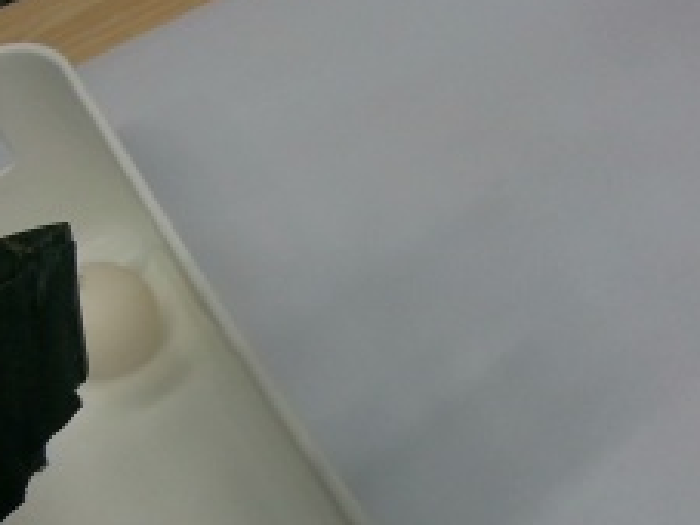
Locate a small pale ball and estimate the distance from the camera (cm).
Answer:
(118, 316), 25.0 cm

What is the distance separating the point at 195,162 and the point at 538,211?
145mm

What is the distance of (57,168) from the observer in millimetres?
232

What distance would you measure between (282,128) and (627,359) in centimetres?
16.8

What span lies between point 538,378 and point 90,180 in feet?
0.57

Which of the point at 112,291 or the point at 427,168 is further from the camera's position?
the point at 427,168

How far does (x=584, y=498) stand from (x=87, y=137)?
0.644 feet

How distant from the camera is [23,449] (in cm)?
7.5

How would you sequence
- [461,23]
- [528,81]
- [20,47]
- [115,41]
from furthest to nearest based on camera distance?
[115,41], [461,23], [528,81], [20,47]

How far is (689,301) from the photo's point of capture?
9.66 inches

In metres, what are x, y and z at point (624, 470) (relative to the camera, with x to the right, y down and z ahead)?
(0.088, 0.067, 0.218)

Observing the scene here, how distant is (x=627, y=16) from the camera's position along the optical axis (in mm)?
318

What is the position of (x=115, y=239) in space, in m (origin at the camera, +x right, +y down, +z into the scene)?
(-0.092, -0.009, 0.263)

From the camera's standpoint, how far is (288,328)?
0.813 ft

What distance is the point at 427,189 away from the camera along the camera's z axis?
275 mm

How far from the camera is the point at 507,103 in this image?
0.969 ft

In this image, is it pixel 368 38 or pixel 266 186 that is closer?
pixel 266 186

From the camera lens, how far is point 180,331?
0.25 metres
